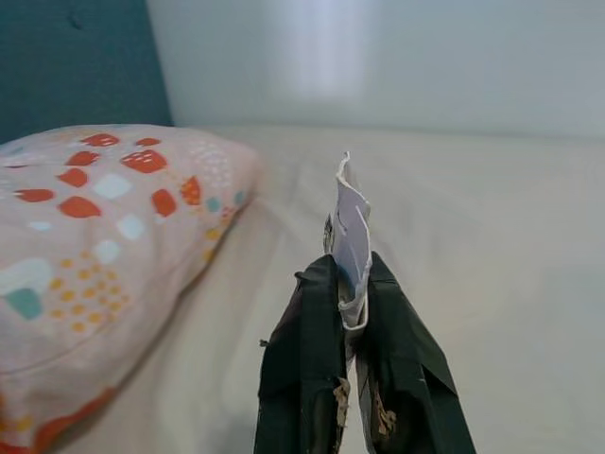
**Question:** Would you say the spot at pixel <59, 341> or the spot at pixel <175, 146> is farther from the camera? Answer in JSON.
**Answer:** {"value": "spot at pixel <175, 146>"}

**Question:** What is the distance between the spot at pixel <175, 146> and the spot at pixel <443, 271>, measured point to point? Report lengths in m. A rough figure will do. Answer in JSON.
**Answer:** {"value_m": 0.32}

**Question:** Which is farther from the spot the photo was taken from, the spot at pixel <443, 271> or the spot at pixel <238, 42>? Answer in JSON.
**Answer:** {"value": "spot at pixel <238, 42>"}

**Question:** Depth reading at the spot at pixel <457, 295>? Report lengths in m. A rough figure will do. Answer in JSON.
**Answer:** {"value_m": 0.38}

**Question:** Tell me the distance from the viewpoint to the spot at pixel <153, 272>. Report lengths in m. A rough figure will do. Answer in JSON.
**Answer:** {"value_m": 0.31}

